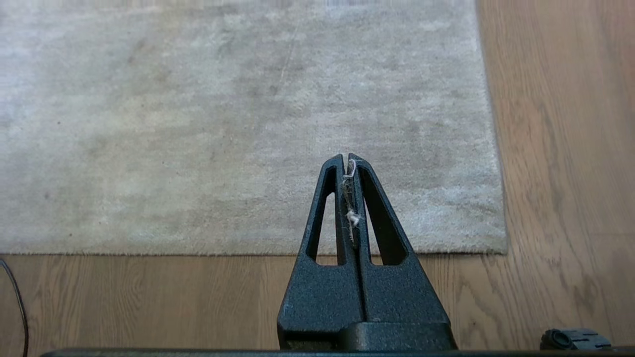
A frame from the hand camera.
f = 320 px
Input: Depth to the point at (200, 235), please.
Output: The range from the camera to the point at (200, 235) is 70.5 cm.
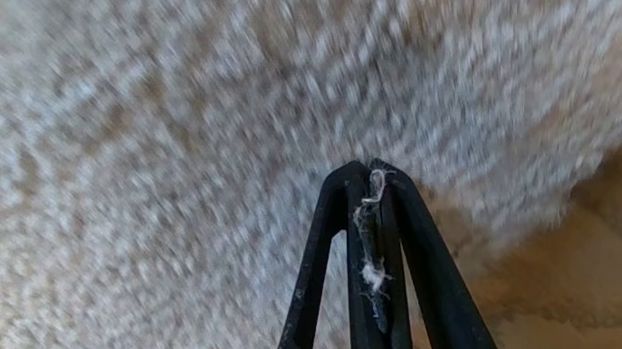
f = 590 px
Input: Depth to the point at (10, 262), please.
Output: The range from the camera to the point at (10, 262) is 14.5 cm.
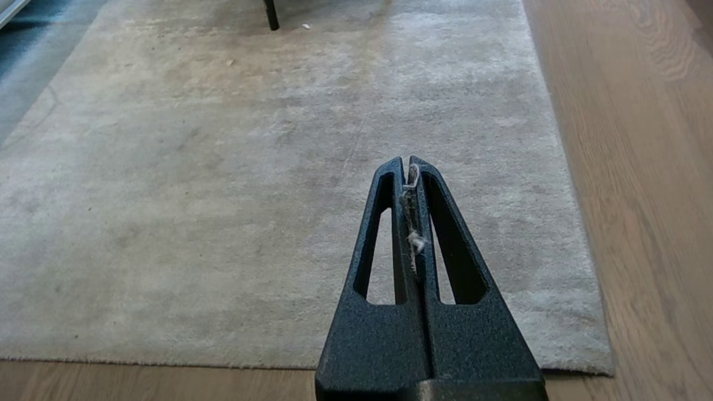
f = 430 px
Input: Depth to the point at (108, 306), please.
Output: The range from the camera to the point at (108, 306) is 85.1 cm.
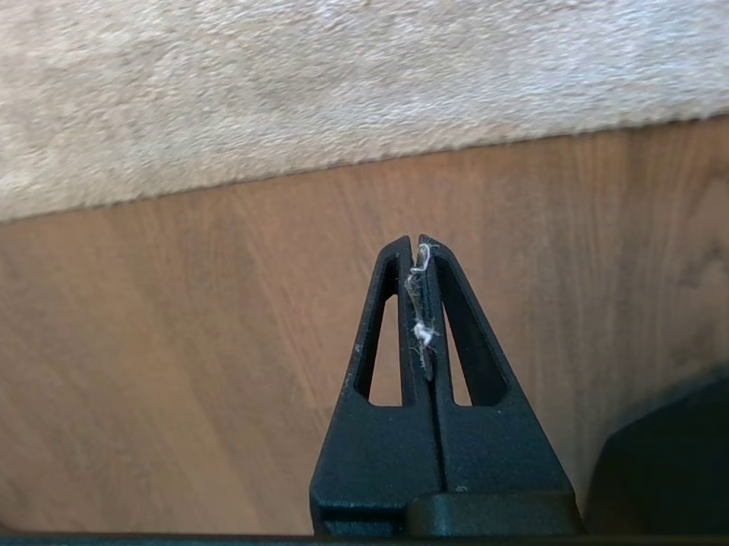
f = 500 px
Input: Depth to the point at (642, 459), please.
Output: The range from the camera to the point at (642, 459) is 43.6 cm.
